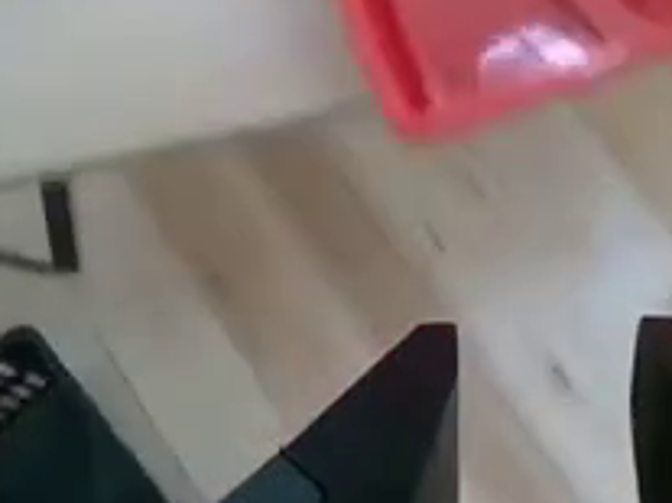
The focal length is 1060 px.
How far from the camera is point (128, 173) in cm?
46.9

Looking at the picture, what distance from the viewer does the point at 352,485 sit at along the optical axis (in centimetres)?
6.9

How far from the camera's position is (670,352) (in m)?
0.094

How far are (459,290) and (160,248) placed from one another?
0.427 feet

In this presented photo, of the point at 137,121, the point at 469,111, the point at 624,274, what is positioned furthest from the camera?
the point at 624,274

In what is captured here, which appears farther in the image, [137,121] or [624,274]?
[624,274]

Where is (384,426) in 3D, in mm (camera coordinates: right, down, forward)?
(4, 13, 79)

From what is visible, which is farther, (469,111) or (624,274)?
(624,274)

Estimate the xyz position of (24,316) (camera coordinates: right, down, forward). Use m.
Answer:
(-0.132, 0.027, 0.464)

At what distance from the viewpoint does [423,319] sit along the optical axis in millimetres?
445

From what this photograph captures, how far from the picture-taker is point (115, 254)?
46.4 centimetres

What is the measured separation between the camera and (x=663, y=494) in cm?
9.2

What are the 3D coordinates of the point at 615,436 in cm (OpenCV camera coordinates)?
(11.6, 7.6, 43.0)

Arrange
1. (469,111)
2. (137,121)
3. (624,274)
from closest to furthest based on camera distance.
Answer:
(469,111)
(137,121)
(624,274)

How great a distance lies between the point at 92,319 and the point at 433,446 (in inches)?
15.75

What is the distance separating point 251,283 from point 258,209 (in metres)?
0.033

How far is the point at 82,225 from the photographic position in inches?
18.41

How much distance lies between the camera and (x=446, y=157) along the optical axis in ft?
1.491

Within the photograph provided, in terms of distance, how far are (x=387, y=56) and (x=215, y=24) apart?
0.272 feet

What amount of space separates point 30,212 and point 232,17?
0.189 metres

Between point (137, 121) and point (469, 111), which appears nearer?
point (469, 111)

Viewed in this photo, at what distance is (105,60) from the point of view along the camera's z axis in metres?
0.320

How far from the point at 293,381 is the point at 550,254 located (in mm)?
121
